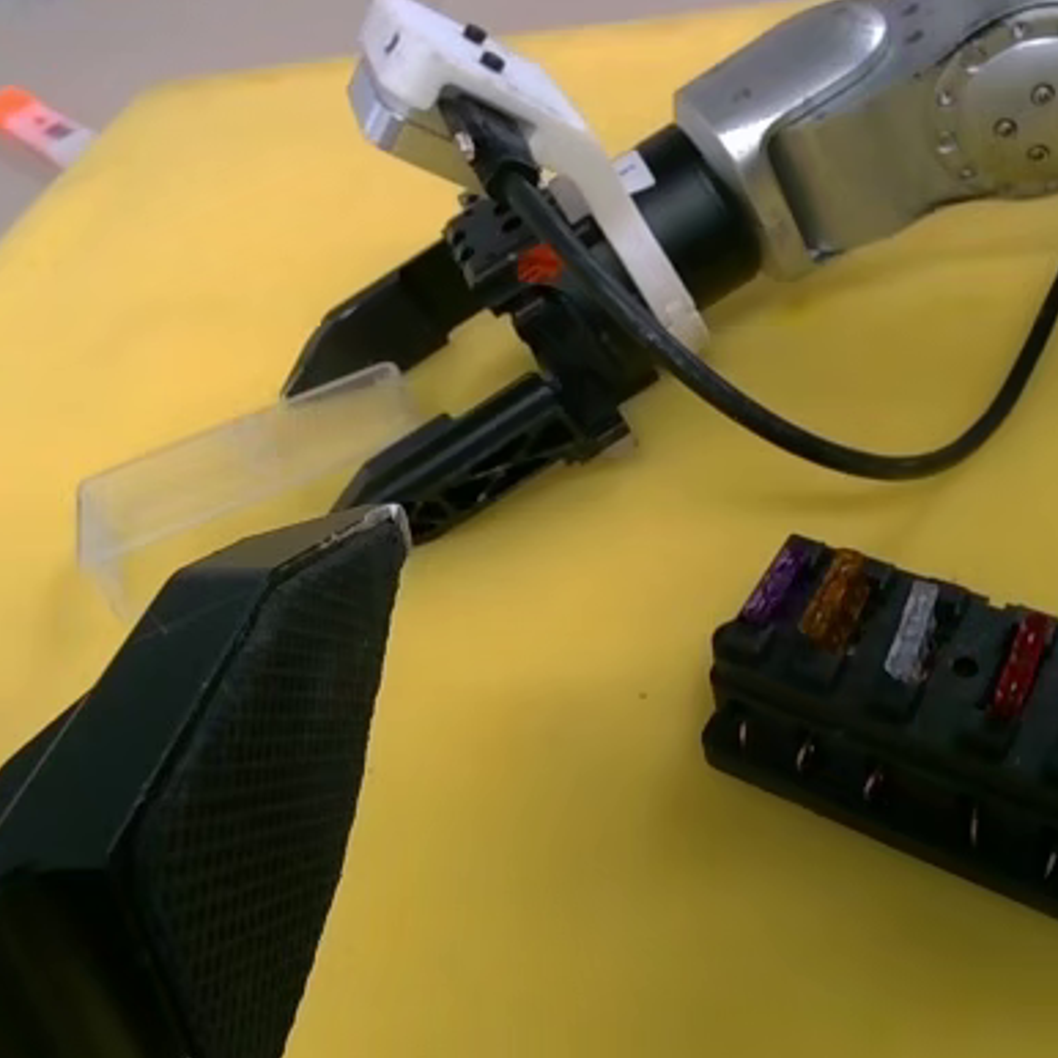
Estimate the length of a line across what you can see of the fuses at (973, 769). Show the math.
Real size ≈ 4.7 cm
Opposite edges: (933, 861), (1043, 613)
Size in the image = √((1043 - 933)² + (861 - 613)²) = 271 px
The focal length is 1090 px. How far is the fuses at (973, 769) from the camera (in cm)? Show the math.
Distance = focal length × real size / size in the image = 1090 × 4.7 / 271 = 18.9 cm
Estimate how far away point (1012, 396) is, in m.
0.272
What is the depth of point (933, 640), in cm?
19.9
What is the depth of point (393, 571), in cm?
9.9
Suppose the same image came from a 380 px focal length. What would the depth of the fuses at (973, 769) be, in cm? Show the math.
Distance = focal length × real size / size in the image = 380 × 4.7 / 271 = 6.6 cm
